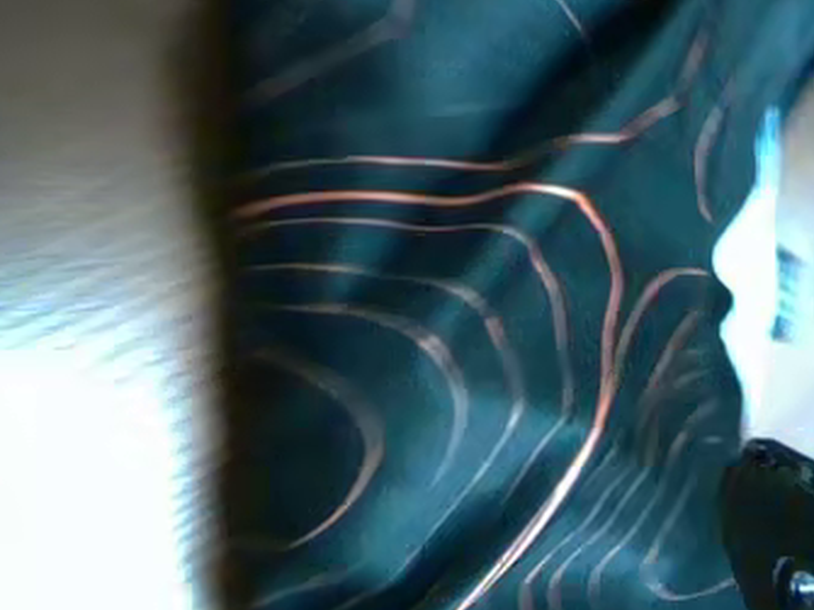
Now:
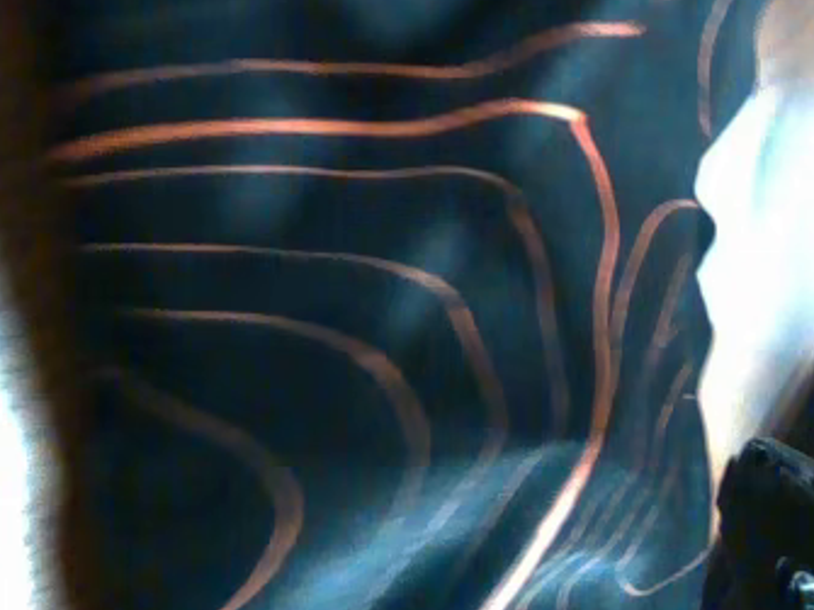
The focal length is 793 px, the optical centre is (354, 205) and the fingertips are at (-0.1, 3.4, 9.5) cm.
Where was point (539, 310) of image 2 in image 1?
[555, 327]
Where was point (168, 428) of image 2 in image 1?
[298, 379]
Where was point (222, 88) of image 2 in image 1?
[339, 172]
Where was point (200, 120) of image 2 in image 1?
[325, 191]
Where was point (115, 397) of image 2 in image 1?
[263, 363]
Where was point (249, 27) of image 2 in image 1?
[358, 137]
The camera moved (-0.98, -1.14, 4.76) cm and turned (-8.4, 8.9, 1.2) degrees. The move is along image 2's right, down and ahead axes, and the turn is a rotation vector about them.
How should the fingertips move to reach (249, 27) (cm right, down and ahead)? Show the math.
Same point in image 1: (358, 137)
Lens distortion: small
Without the rotation = (358, 137) rotated by (8.4, -8.9, -1.2) degrees = (230, 17)
Shift in x = 230 - 249 = -19 px
Pixels from centre = 230 - 354 = -124 px
Depth = (focal length * move right - pixels from centre * move ahead) / shift = (793 * (-0.98) - (-124) * 4.76) / (-19) = (-777.14 - (-590.24)) / (-19) = -186.9 / (-19) = 9.8 cm
Right of the camera = (x - centre x) * depth / focal length = (249 - 354) * 9.8 / 793 = -1.3 cm
Down from the camera = (y - centre y) * depth / focal length = (27 - 205) * 9.8 / 793 = -2.2 cm
From the fingertips = (right, down, depth) - fingertips = (-1.3, -2.2, 9.8) - (-0.1, 3.4, 9.5) = (-1.2, -5.6, 0.3) cm
If I closed now, would that point be between the fingertips? no
